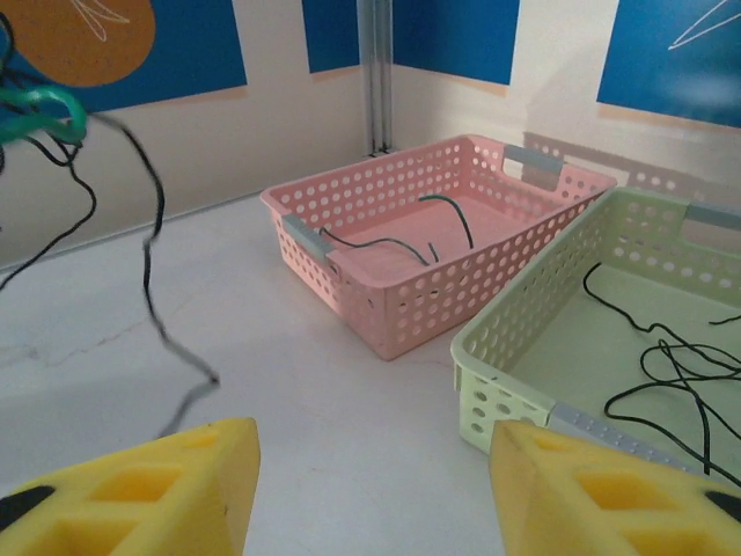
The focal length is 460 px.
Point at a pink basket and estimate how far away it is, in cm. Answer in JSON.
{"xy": [400, 301], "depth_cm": 32.8}
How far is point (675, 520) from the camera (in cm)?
5.8
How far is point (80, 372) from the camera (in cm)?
37.0
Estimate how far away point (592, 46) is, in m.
0.493
